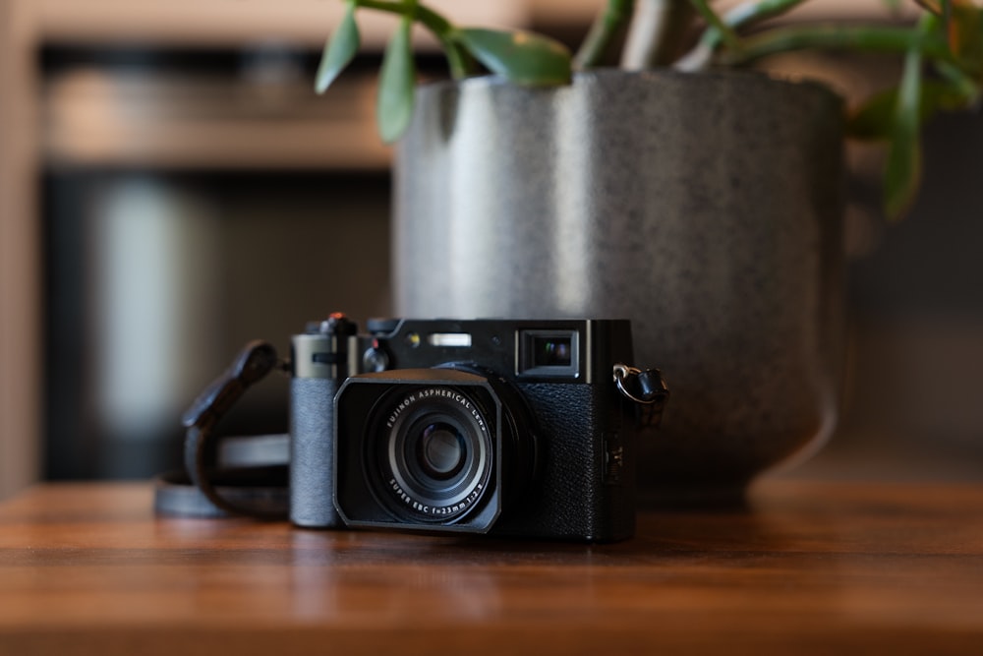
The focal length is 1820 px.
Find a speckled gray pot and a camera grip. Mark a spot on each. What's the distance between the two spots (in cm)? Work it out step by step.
Speckled gray pot: at (646, 244), depth ≈ 68.4 cm
Camera grip: at (312, 452), depth ≈ 66.0 cm
Offset across the image ≈ 14.5 cm
Depth offset = 68.4 - 66.0 = 2.4 cm
Straight-line distance = √(offset across the image² + depth offset²) = √(14.5² + 2.4²) = 14.7 cm
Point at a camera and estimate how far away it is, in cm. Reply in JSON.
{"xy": [466, 426], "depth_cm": 62.2}
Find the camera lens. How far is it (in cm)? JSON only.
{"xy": [431, 452], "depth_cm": 63.1}
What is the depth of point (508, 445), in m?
0.602
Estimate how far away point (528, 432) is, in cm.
61.3
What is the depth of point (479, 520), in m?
0.605
